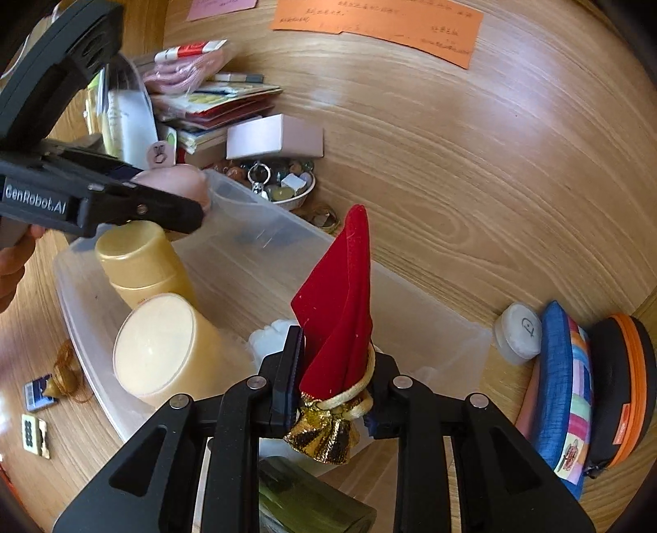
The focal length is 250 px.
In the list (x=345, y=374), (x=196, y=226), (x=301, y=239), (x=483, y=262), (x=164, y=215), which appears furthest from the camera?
(x=483, y=262)

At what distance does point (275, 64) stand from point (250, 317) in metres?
0.267

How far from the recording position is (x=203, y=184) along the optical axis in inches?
5.24

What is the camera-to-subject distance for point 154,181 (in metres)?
0.113

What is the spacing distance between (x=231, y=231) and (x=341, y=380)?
0.674ft

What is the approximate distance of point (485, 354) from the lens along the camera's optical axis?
0.115 m

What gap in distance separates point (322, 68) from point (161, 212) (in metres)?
0.210

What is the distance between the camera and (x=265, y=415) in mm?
67

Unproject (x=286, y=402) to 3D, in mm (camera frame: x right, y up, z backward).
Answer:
(-12, -40, -71)

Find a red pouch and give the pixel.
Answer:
[340, 303]

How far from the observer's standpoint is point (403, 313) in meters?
0.155

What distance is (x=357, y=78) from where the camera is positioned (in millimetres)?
185

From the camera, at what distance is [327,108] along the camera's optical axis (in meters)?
0.218

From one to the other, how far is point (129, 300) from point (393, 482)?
0.204 meters

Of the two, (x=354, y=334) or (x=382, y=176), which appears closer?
(x=354, y=334)

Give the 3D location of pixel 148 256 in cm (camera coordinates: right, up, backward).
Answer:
(-8.5, 0.8, -10.1)

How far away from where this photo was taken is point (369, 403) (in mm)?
69

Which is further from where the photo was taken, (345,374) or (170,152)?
(170,152)
